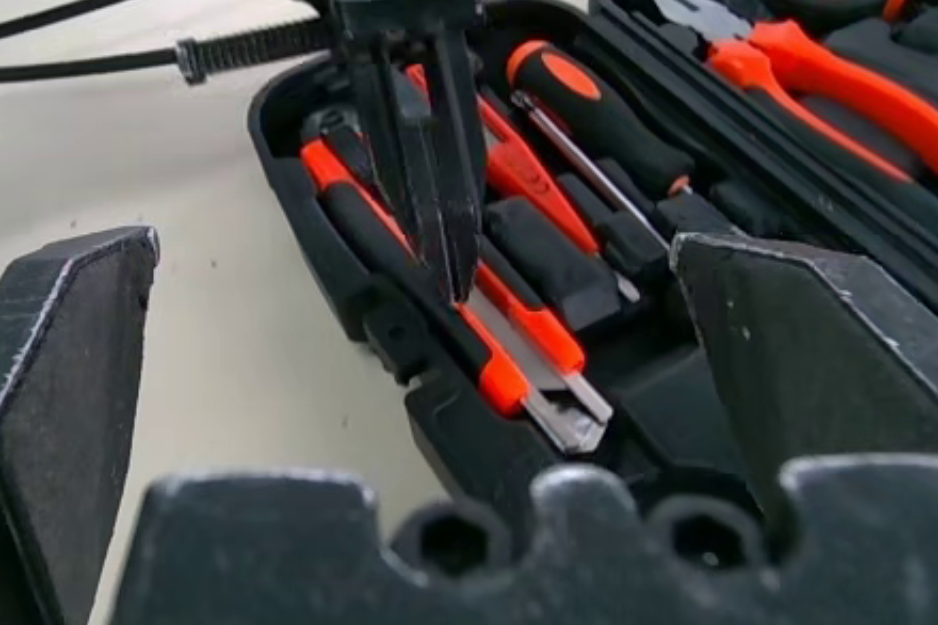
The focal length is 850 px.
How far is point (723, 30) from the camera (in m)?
0.317
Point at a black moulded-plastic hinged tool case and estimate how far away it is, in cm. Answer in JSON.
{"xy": [666, 446], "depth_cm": 21.1}
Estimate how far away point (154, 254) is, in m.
0.106
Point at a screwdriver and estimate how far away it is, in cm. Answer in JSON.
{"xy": [572, 94], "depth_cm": 29.6}
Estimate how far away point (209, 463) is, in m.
0.236
